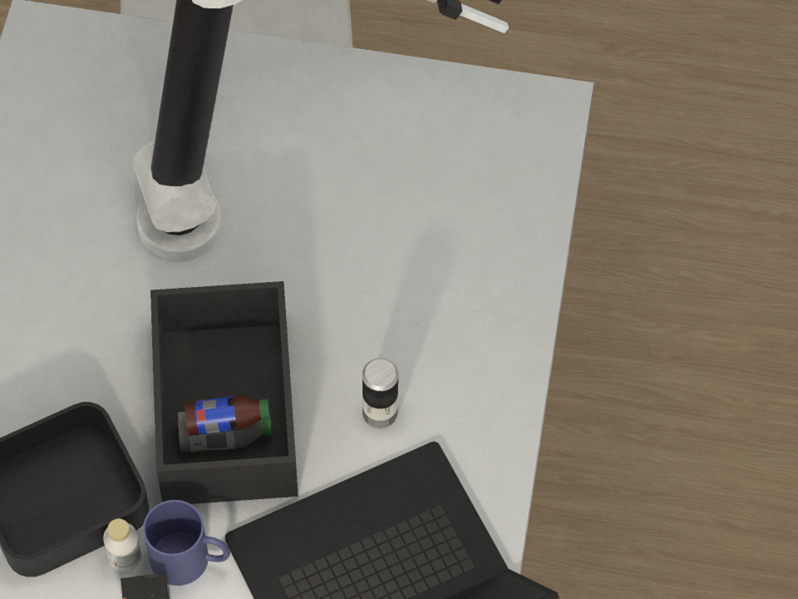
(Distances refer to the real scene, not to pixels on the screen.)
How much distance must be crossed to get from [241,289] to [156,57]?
548 millimetres

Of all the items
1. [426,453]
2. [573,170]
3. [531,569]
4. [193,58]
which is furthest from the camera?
[531,569]

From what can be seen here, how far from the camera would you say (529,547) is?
4235 mm

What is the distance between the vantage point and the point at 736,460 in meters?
4.330

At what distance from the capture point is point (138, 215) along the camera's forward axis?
3500 millimetres

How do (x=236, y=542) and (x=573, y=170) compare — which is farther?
(x=573, y=170)

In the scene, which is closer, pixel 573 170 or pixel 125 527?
pixel 125 527

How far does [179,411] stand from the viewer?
3.367 meters

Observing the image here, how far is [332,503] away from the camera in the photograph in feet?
10.779

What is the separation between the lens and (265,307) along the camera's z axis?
339.0cm

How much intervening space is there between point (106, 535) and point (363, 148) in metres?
0.805

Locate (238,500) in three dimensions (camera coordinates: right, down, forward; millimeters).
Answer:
(-237, 297, 3298)

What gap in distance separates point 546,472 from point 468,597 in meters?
1.161

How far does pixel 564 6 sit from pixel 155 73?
1437mm

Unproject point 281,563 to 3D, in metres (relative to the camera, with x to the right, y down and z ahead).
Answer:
(-0.171, 0.383, 3.238)

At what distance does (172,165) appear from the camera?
331.9cm

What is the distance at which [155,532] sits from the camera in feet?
10.587
